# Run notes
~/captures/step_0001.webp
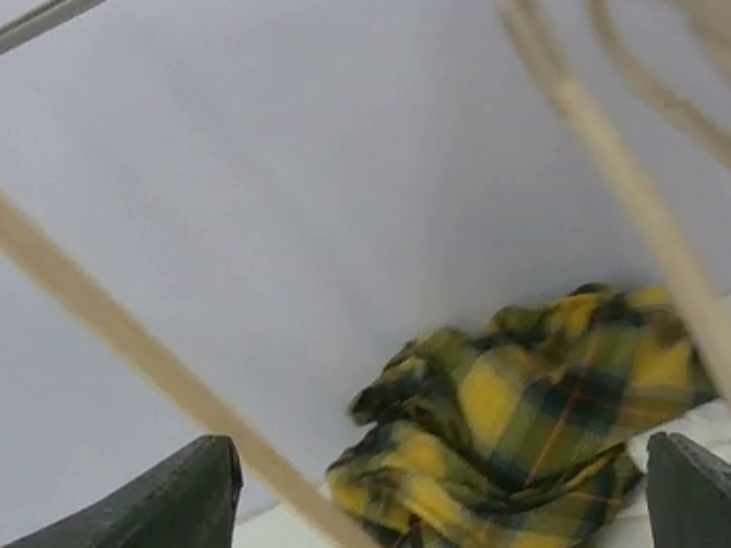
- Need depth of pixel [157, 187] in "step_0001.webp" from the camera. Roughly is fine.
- 76 cm.
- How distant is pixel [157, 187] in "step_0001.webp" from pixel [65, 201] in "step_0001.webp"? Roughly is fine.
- 8 cm.
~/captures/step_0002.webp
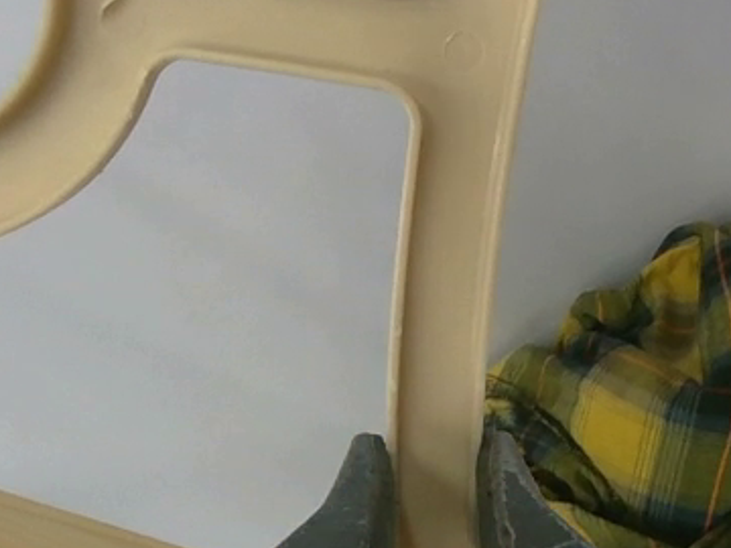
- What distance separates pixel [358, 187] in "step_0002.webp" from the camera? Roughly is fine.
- 55 cm.
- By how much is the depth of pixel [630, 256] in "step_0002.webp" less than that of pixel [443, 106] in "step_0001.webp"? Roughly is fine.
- 10 cm.
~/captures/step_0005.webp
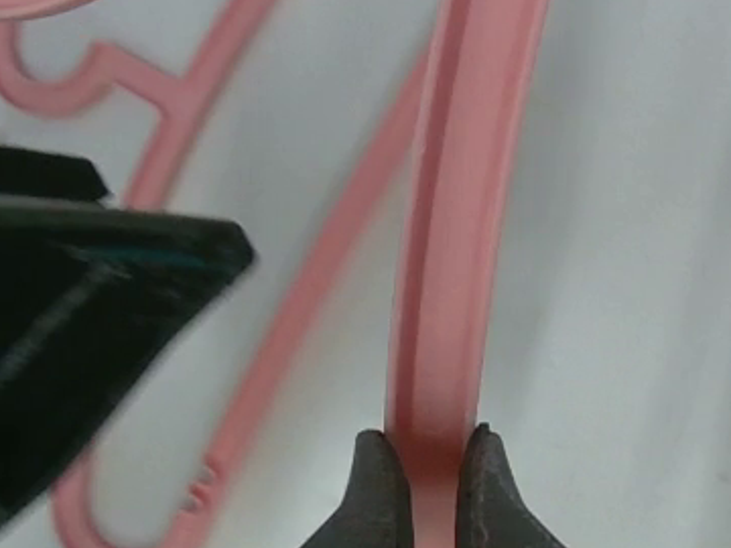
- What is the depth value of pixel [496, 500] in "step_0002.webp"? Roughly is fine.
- 11 cm.
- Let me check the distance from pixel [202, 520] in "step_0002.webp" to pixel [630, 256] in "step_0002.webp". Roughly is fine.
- 38 cm.
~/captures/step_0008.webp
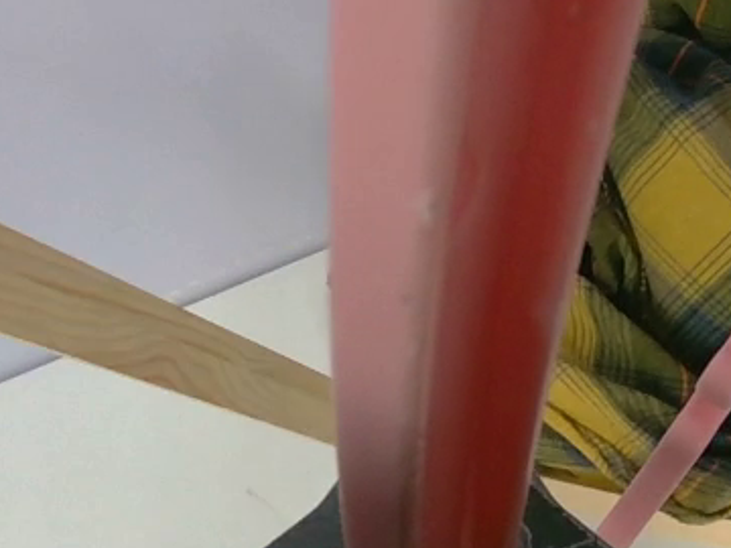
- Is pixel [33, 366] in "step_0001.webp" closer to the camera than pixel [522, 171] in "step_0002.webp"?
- No.
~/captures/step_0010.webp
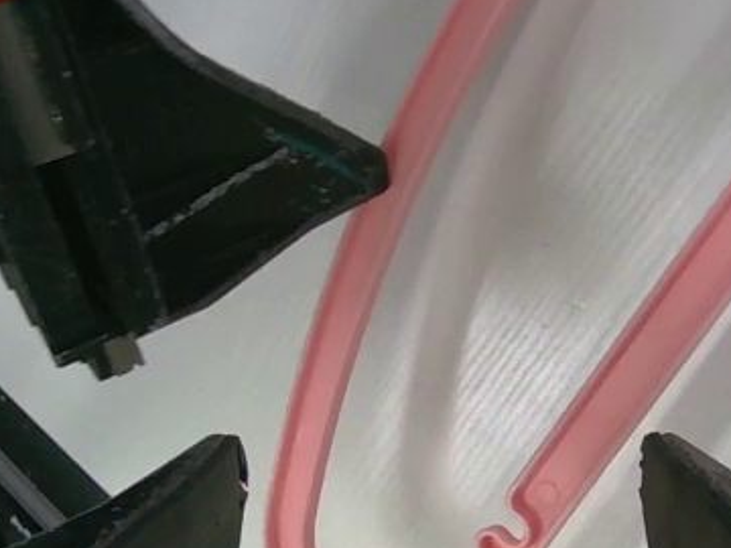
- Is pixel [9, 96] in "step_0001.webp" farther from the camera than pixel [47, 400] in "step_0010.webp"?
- Yes.
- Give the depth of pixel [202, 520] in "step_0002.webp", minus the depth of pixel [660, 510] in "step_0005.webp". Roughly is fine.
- 34 cm.
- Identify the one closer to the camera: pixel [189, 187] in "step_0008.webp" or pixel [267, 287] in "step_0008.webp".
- Pixel [189, 187] in "step_0008.webp".
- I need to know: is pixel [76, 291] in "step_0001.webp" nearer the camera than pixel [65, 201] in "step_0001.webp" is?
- Yes.
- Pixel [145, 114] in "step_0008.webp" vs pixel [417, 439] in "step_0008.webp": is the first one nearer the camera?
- No.
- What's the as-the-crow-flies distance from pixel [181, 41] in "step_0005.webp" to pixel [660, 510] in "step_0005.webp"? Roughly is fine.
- 30 cm.
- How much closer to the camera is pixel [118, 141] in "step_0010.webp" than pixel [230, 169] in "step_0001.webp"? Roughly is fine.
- 55 cm.
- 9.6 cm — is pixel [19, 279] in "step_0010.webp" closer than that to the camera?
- No.
